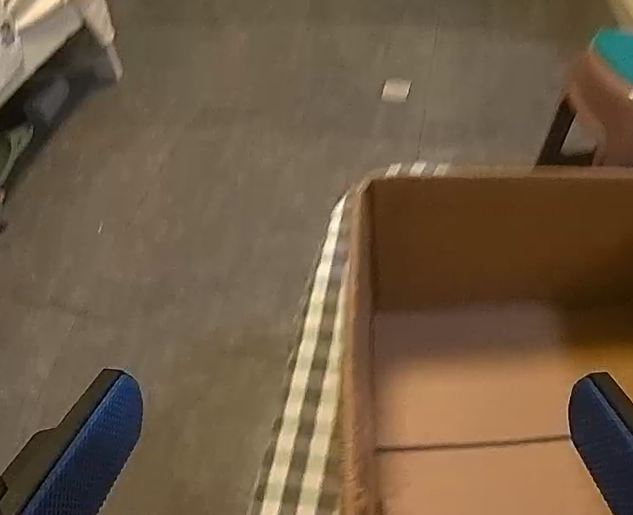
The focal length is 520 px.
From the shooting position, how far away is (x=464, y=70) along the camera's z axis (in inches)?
55.18

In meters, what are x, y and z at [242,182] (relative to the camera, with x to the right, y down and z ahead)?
(-0.171, -0.169, 1.179)

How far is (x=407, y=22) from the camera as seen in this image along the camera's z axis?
63.60 inches

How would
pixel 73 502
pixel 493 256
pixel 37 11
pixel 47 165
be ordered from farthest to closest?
pixel 47 165 > pixel 37 11 > pixel 493 256 > pixel 73 502

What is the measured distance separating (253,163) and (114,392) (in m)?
1.15

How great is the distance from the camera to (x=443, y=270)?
0.945 feet

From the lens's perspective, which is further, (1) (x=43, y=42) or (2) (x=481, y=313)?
(1) (x=43, y=42)

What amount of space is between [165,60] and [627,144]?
1477 mm

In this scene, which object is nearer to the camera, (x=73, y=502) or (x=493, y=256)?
(x=73, y=502)

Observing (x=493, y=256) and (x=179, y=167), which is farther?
(x=179, y=167)

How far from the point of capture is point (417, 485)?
0.816ft

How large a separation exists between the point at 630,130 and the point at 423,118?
2.470ft

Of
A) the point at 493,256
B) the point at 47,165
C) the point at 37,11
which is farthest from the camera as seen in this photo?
the point at 47,165

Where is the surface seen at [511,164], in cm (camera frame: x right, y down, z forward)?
(44.8, -21.1, 113.3)

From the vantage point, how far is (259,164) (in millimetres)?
1211

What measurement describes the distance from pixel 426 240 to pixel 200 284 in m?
0.79

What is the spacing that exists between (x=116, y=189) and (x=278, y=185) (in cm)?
41.4

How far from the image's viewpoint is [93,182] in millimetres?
1248

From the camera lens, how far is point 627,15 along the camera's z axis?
148.4 cm

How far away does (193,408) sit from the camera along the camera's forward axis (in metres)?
0.84

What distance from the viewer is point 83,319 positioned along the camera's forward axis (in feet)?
3.21

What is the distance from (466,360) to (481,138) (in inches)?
40.28

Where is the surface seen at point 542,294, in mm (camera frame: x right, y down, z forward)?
(135, 23, 293)
